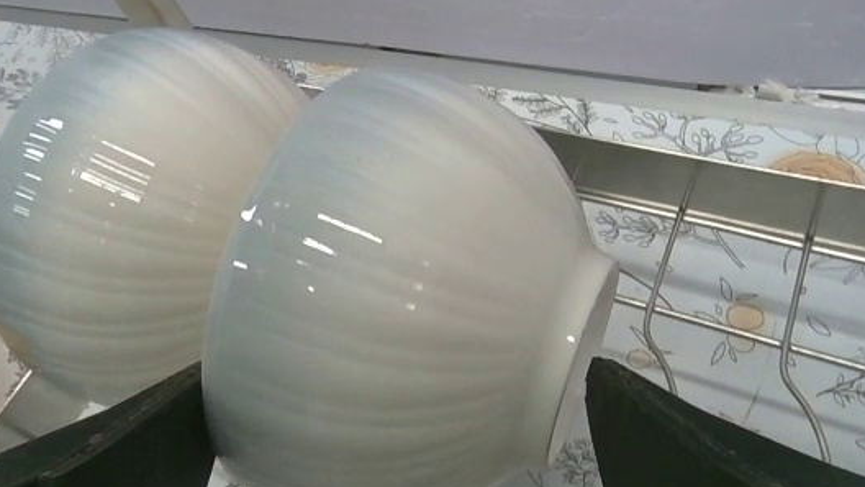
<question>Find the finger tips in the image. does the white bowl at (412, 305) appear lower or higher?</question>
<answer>higher</answer>
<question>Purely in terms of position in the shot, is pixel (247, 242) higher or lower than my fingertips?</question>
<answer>higher</answer>
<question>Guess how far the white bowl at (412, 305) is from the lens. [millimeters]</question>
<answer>118 mm</answer>
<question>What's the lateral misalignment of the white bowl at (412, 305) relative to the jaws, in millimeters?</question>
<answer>2 mm right</answer>
